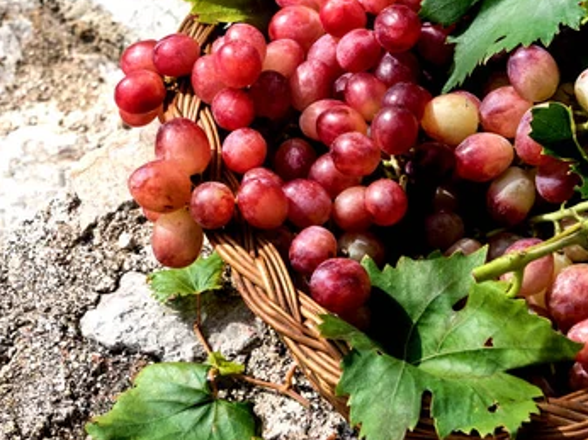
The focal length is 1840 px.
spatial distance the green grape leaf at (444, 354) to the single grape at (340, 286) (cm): 4.3
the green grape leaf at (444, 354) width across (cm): 8.0
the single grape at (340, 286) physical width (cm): 2.1
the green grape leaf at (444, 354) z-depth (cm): 64.0
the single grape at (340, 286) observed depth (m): 0.651
